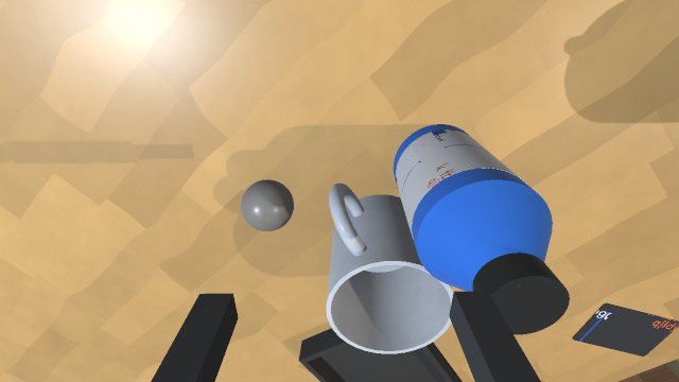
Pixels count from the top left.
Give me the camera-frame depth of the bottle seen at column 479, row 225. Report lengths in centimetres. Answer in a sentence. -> From the lens, the bottle seen at column 479, row 225 is about 13.1 cm away.
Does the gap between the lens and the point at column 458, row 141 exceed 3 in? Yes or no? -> Yes.
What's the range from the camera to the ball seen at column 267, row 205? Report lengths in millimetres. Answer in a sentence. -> The z-distance from the camera to the ball seen at column 267, row 205 is 219 mm.
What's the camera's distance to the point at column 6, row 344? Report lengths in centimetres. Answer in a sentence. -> The point at column 6, row 344 sits 35.7 cm from the camera.
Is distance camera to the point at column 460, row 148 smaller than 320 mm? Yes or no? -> Yes.
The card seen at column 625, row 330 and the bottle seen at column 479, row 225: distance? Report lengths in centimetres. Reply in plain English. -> Straight-line distance, the card seen at column 625, row 330 to the bottle seen at column 479, row 225: 31.6 cm.
